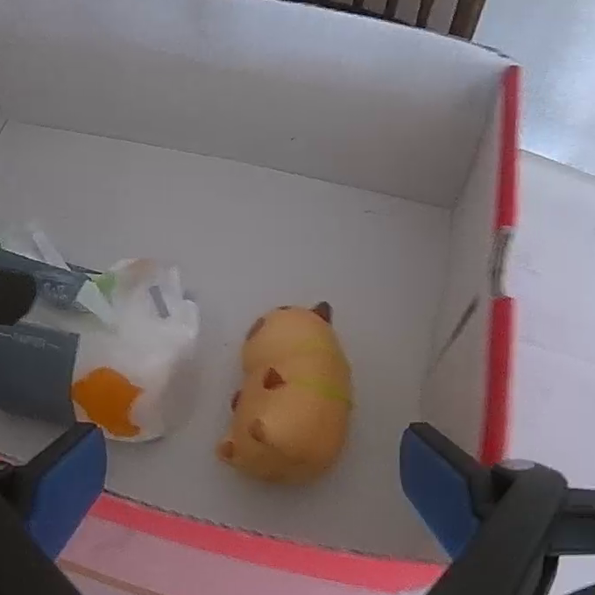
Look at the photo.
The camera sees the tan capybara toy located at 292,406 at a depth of 24.0 cm.
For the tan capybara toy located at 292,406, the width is 4.4 cm.
